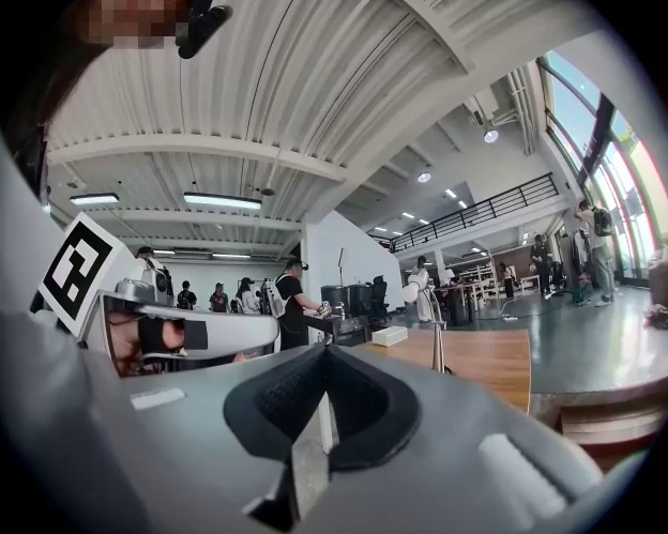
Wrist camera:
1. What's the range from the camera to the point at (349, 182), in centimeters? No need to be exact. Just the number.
227
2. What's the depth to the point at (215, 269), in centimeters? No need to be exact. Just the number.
469
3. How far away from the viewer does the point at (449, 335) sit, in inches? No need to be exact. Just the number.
41
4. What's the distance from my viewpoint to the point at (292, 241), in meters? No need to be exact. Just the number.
4.54
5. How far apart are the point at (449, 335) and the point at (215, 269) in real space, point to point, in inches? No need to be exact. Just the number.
238
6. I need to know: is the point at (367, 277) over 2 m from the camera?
yep
